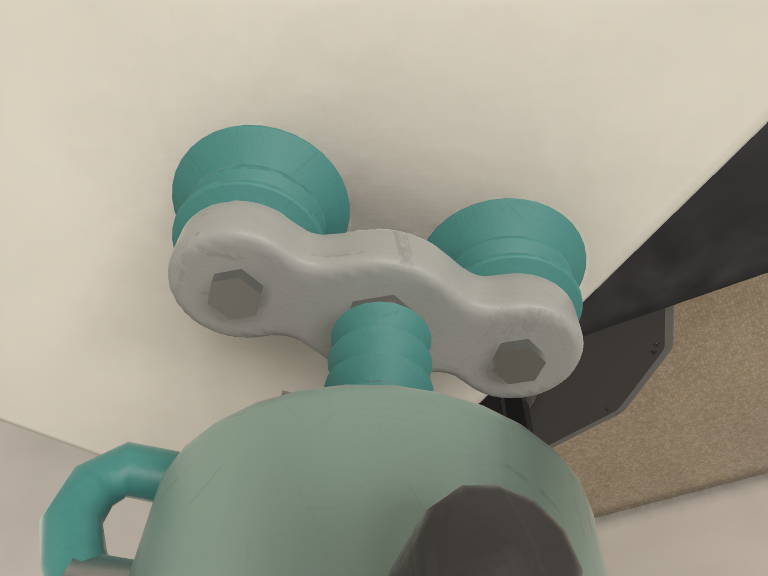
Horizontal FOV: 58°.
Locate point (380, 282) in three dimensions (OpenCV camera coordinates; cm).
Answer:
(-0.1, -0.1, 10.9)

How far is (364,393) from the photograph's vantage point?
0.07 meters

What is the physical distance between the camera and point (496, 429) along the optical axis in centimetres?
6.8

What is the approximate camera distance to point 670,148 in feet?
0.40

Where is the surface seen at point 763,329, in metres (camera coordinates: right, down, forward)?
(0.720, 0.079, 1.327)

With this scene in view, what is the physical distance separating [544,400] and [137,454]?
1065mm

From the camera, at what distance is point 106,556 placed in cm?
7.1

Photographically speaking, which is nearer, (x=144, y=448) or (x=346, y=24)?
(x=144, y=448)

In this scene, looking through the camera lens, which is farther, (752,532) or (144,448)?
(752,532)

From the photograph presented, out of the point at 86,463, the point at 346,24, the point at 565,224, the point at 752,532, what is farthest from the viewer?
the point at 752,532

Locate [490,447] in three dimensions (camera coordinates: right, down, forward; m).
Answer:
(0.010, 0.015, 0.066)

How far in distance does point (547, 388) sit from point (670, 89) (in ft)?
0.18

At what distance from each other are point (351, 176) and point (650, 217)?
0.06 metres

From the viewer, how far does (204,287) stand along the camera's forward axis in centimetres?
11.1

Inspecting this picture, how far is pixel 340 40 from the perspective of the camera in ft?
0.36

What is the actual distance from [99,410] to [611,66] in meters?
0.13

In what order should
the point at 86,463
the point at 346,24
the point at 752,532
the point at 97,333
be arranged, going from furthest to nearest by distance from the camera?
the point at 752,532
the point at 97,333
the point at 346,24
the point at 86,463

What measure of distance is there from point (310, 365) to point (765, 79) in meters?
0.10

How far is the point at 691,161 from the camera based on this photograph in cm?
12.2

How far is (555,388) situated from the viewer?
1078mm

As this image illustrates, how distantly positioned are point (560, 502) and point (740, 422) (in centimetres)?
162.9

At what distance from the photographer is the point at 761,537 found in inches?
59.25

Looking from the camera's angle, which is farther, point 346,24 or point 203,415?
point 203,415
